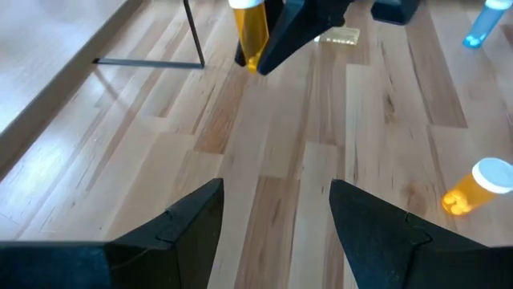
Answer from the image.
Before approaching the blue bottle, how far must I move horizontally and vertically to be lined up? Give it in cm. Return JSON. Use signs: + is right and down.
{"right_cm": 28.7, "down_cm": -8.1}
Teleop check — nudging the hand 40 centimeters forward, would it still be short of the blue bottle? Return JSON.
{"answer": false}
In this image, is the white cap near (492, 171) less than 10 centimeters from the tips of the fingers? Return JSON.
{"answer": false}
